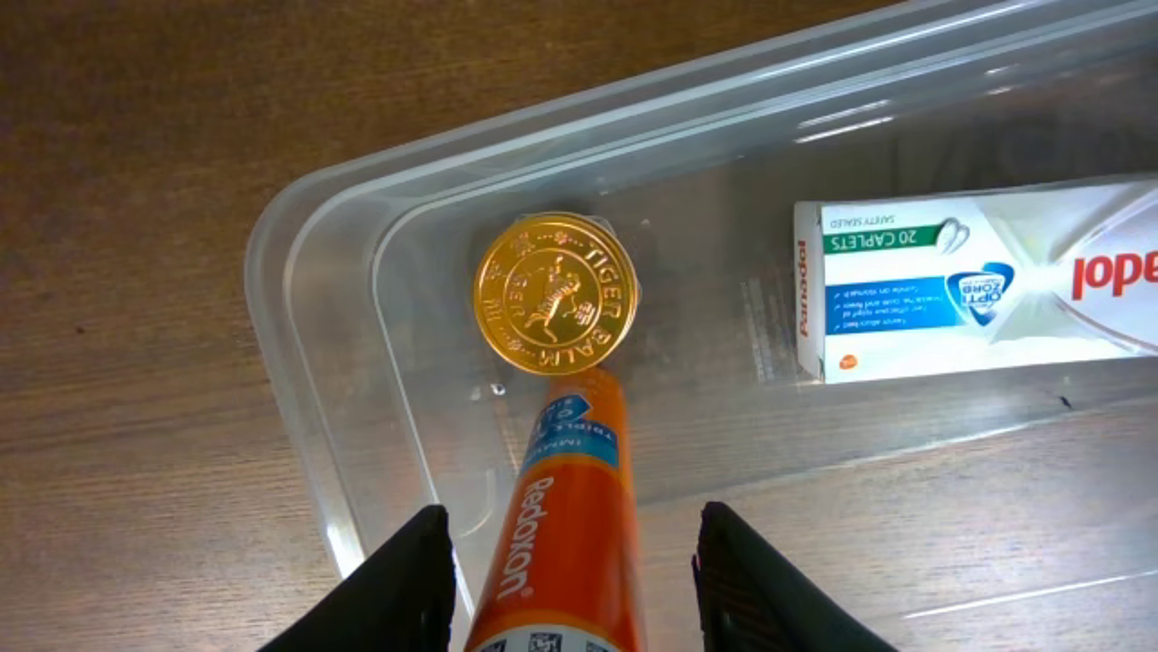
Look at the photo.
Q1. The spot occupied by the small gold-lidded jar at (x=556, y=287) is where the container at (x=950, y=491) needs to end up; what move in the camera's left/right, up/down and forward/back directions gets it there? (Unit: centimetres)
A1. 13.7 cm to the left, 6.8 cm up, 6.2 cm back

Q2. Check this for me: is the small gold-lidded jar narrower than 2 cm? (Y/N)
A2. N

